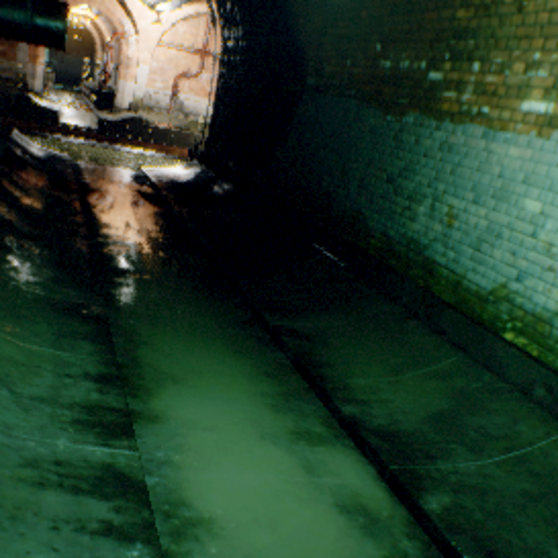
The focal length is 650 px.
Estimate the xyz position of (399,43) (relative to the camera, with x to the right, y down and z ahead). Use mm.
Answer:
(1279, -2584, 7822)

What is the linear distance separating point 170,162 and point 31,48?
732cm

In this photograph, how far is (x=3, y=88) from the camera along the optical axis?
86.8 feet

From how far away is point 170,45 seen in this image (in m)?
28.6

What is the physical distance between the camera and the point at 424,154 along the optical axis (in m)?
7.17

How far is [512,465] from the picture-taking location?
4.48 meters

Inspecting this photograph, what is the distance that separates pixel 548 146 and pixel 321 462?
3.12 m

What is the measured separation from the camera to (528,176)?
5721 millimetres

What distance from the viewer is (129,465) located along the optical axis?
139 inches

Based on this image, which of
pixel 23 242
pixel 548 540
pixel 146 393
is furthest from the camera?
pixel 23 242

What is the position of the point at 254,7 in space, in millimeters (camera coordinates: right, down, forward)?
(-545, -4917, 12510)

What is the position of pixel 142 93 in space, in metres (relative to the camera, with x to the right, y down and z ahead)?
(-6.13, -7.99, 28.75)

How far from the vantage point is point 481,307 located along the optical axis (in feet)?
19.7

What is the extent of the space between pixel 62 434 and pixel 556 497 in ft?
9.90

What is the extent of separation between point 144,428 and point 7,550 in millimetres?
1671

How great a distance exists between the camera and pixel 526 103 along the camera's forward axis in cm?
585

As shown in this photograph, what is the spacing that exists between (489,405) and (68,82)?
56.0 meters

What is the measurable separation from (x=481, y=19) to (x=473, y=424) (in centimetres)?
373

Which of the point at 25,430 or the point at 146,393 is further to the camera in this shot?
the point at 146,393

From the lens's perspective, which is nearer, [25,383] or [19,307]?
[25,383]

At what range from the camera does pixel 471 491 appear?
418 cm

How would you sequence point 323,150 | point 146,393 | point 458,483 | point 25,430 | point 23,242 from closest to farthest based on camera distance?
point 25,430 < point 458,483 < point 146,393 < point 23,242 < point 323,150

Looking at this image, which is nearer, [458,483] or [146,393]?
[458,483]
